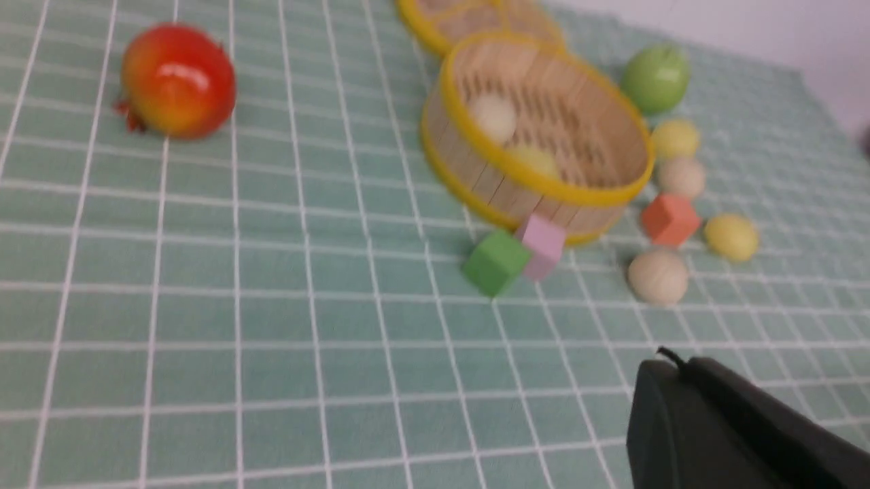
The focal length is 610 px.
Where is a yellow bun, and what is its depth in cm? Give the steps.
Position in the image: (729, 229)
Edges: (706, 223), (757, 249)
Size in the image = √((757 − 706)² + (249 − 223)²) = 57 px
Physical size ≈ 5.6 cm
Depth = focal length × physical size ÷ size in the image = 610 × 5.6 ÷ 57 = 59.9 cm
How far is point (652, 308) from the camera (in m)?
0.551
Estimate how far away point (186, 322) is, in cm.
37.1
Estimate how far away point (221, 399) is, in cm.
35.1
